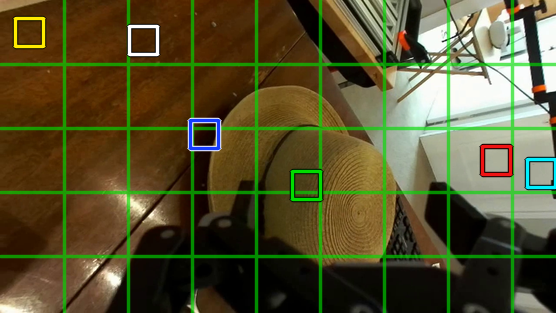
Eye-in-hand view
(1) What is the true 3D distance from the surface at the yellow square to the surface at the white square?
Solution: 95 millimetres
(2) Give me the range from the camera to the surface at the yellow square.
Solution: 260 millimetres
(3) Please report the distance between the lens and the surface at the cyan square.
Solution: 2384 millimetres
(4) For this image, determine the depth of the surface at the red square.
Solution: 2541 millimetres
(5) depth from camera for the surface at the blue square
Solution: 360 millimetres
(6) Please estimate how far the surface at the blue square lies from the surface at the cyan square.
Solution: 2872 millimetres
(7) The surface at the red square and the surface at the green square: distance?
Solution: 2782 millimetres
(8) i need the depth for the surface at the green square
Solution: 333 millimetres
